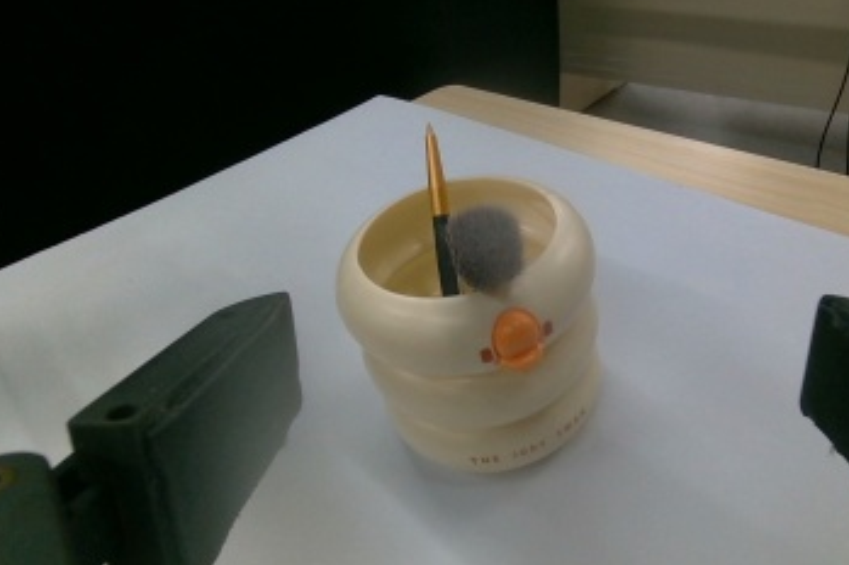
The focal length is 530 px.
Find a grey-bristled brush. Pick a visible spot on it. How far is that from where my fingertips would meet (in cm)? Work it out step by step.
Where the fingertips would meet: pixel (542, 307), depth ≈ 11.2 cm
Grey-bristled brush: pixel (485, 239), depth ≈ 15.3 cm
Forward = object depth - fingertip depth = 15.3 - 11.2 = 4.1 cm
Right of the fingertips ≈ -1.3 cm
Down from the fingertips ≈ -1.7 cm
Straight-line distance = √(forward² + right² + down²) = √(4.1² + (-1.3)² + (-1.7)²) = 4.6 cm
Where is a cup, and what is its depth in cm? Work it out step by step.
Pixel: (487, 405)
Edge pixels: (348, 331), (598, 319)
Size in the image = √((598 - 348)² + (331 - 319)²) = 250 px
Actual size ≈ 9.7 cm
Distance = focal length · actual size / size in the image = 530 · 9.7 / 250 = 20.6 cm
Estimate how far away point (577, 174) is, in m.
0.416
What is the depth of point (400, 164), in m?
0.475
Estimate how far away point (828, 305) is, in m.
0.083
